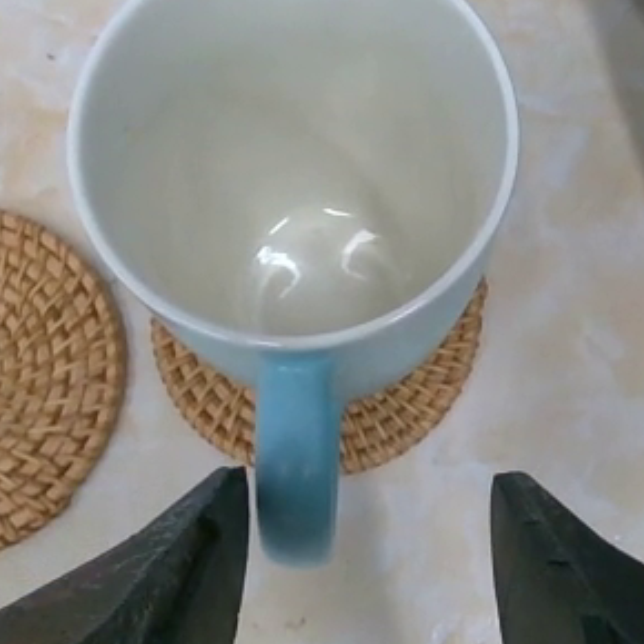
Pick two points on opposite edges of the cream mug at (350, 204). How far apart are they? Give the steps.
Real size ~ 7.2 cm
Edges: (156, 314), (516, 112)
Size in the image = sqrt((516 - 156)**2 + (314 - 112)**2) = 413 px
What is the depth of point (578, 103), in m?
0.281
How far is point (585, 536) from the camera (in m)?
0.112
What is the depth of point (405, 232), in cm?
23.5
